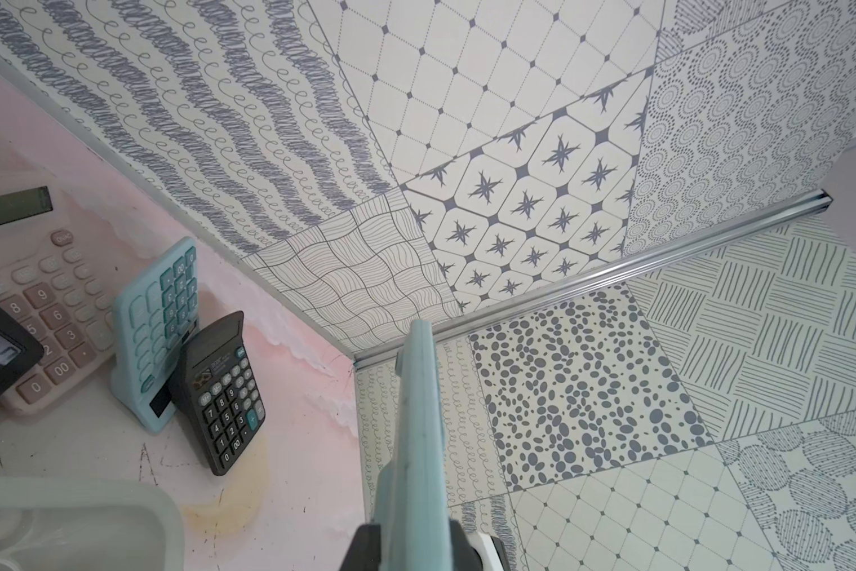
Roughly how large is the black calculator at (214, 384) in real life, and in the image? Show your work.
Physical size ≈ 14.5 cm
Opposite edges: (202, 329), (232, 464)
Apparent size = √((232 - 202)² + (464 - 329)²) = 138 px
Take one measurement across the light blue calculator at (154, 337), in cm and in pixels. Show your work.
Physical size ≈ 15.2 cm
Opposite edges: (153, 431), (156, 260)
Apparent size = √((156 - 153)² + (431 - 260)²) = 171 px
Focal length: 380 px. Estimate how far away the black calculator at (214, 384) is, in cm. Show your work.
Depth = focal length × physical size / apparent size = 380 × 14.5 / 138 = 39.9 cm
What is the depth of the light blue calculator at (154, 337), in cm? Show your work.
Depth = focal length × physical size / apparent size = 380 × 15.2 / 171 = 33.8 cm
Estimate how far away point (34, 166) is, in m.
0.334
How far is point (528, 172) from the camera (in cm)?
55.7
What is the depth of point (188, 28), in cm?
35.5
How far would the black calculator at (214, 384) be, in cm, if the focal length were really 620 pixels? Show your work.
Depth = focal length × physical size / apparent size = 620 × 14.5 / 138 = 65.1 cm
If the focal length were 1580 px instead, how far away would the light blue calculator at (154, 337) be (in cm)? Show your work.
Depth = focal length × physical size / apparent size = 1580 × 15.2 / 171 = 140.4 cm
